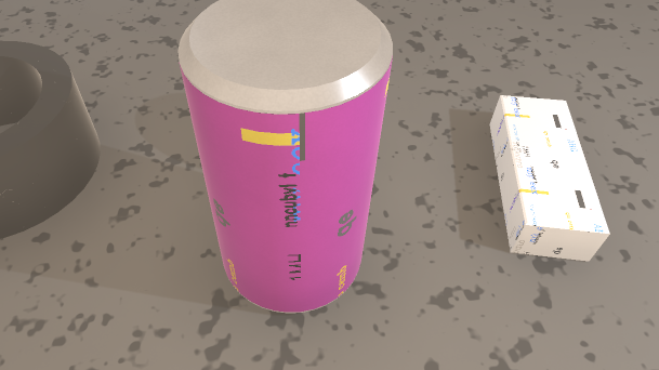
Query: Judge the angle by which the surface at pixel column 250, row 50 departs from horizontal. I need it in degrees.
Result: 0
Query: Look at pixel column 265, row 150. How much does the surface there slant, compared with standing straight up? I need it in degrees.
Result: 0
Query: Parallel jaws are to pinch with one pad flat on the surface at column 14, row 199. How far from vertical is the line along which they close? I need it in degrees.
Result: 90
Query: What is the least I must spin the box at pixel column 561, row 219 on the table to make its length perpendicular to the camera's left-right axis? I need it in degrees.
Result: 4
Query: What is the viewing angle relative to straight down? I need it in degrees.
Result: 41
